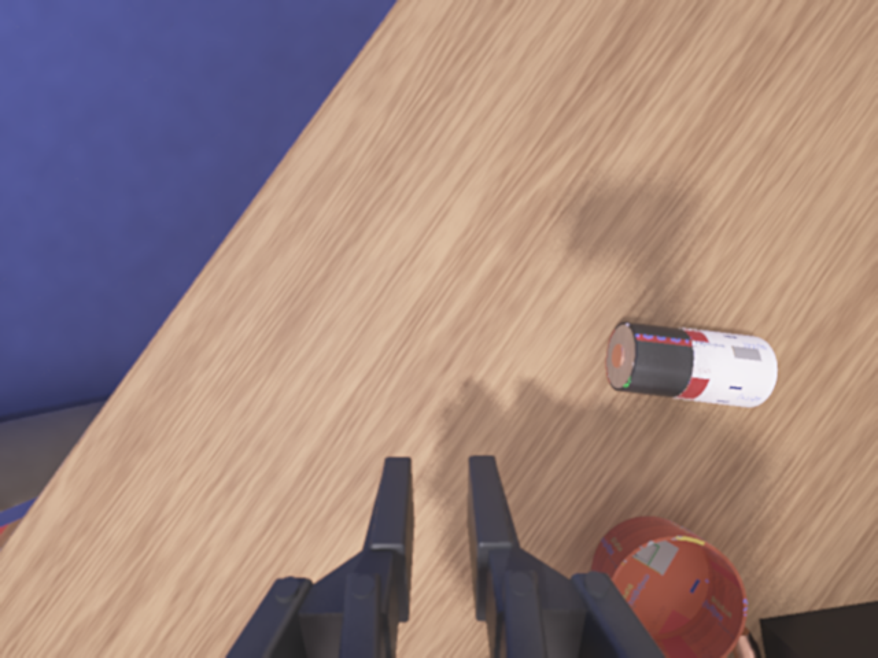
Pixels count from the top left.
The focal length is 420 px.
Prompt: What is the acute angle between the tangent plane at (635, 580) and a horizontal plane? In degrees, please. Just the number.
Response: 0

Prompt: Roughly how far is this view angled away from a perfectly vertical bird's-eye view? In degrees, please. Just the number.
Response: 0

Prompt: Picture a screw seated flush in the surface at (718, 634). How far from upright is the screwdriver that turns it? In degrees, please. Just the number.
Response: 86

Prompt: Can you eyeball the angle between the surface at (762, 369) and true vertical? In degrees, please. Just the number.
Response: 84

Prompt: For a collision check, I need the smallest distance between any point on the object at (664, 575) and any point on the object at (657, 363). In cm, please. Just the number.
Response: 6.0

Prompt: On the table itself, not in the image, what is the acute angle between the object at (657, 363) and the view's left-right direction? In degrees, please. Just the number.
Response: 7

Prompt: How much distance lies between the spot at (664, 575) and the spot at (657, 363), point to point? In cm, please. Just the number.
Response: 11.2

